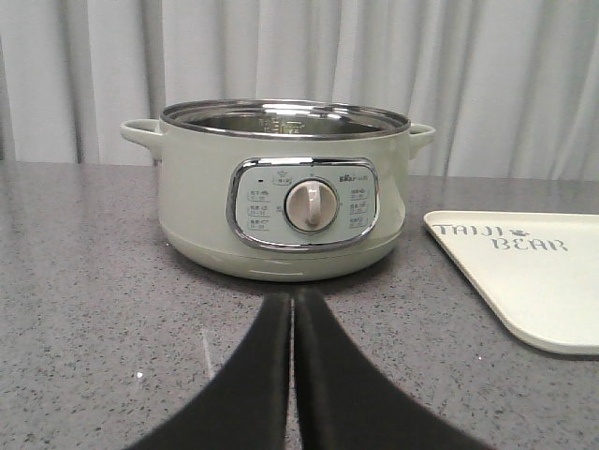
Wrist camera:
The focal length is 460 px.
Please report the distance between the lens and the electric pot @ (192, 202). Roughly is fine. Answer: Approximately 38 centimeters.
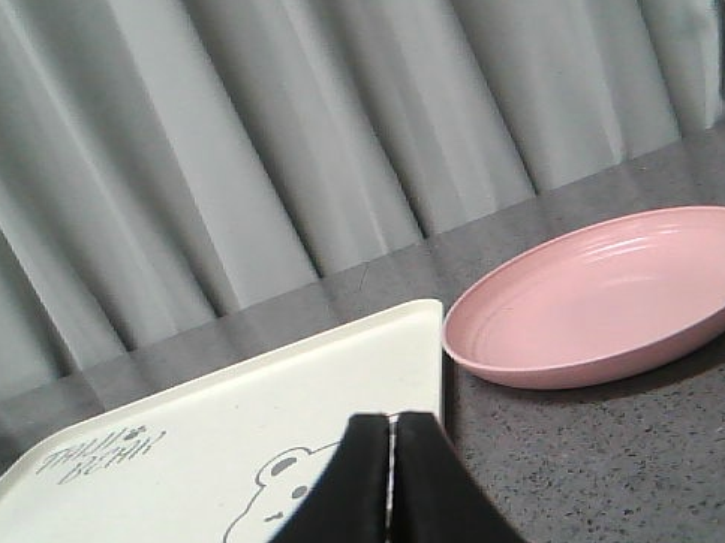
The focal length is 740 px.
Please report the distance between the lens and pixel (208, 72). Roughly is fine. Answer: Approximately 77 centimeters.
